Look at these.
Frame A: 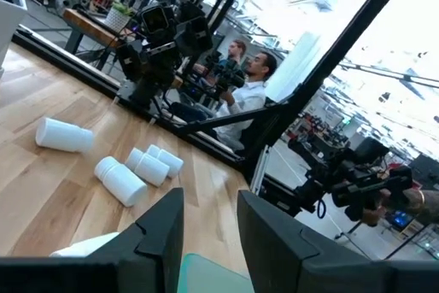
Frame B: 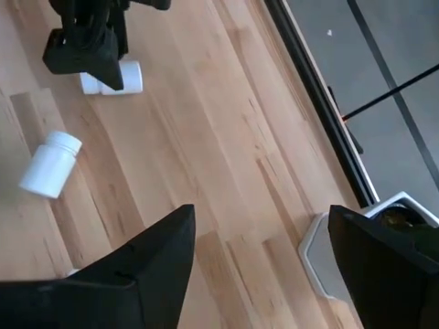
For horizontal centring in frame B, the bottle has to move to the right.
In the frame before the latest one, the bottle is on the left.
